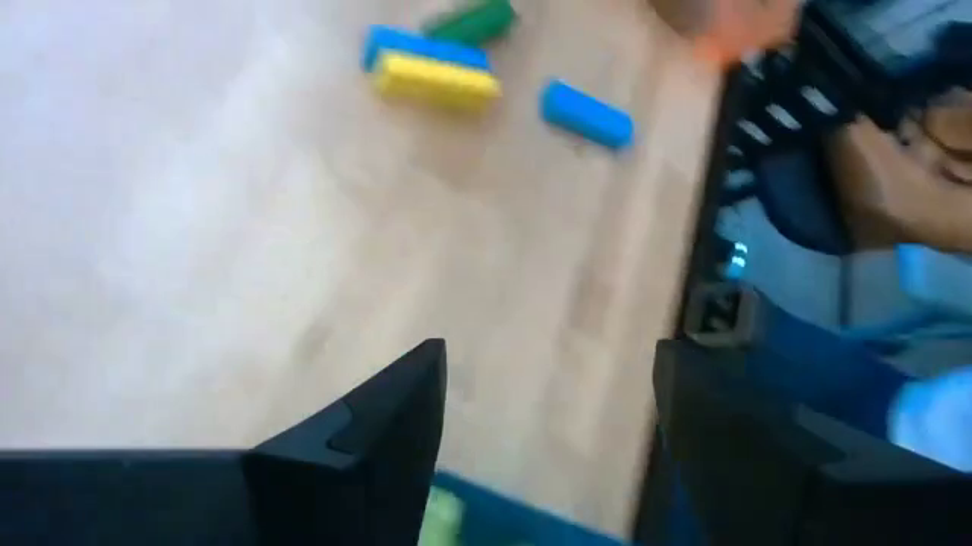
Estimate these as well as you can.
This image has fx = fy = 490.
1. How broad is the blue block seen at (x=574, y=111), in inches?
1.1 inches
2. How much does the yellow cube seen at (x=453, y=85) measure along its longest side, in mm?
78 millimeters
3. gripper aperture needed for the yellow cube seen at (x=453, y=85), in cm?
2.3 centimeters
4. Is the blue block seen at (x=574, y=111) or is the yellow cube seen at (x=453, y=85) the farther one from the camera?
the blue block
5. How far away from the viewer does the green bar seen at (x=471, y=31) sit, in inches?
12.8 inches
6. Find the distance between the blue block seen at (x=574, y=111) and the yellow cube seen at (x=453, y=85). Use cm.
10.1 centimeters
